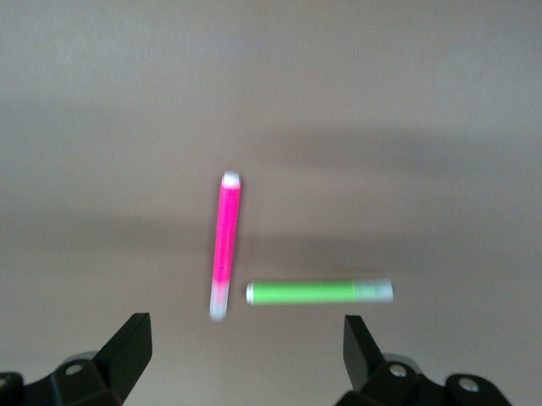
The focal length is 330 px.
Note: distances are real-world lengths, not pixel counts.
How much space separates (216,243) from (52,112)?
0.534ft

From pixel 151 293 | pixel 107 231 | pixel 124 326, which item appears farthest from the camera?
pixel 151 293

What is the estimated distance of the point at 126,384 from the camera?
0.123 meters

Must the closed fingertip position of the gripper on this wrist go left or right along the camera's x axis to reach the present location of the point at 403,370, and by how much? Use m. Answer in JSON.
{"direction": "right", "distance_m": 0.052}

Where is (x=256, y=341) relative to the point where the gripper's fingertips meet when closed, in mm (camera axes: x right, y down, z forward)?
(-6, 75, 157)

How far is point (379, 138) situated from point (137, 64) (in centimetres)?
19.4

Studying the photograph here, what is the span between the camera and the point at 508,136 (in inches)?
10.39

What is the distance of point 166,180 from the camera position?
10.59 inches

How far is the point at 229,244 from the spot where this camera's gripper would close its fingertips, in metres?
0.124

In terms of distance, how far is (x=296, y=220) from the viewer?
0.927 ft

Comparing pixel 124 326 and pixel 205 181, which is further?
pixel 205 181

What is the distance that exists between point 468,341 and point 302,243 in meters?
0.204

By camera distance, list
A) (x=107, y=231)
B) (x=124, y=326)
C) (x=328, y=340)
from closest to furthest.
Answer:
(x=124, y=326) → (x=107, y=231) → (x=328, y=340)

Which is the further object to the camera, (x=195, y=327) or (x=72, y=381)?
(x=195, y=327)

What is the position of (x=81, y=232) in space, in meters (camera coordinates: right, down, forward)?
(-0.166, 0.024, 0.281)

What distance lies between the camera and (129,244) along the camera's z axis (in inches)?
11.26

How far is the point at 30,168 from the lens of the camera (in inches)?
10.36

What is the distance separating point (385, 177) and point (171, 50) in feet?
0.636

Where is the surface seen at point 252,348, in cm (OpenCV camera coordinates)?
(-2.0, 14.4, 32.4)

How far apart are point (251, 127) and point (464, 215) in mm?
199

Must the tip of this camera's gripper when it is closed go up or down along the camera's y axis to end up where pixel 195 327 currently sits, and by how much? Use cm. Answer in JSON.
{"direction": "down", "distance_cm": 5.9}

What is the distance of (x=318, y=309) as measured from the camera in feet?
1.022

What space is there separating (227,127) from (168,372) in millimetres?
254

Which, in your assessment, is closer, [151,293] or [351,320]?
[351,320]

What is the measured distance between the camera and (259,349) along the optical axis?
1.065ft

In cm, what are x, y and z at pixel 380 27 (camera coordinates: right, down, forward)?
(7.8, -12.9, 23.7)

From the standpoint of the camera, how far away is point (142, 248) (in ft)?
0.943
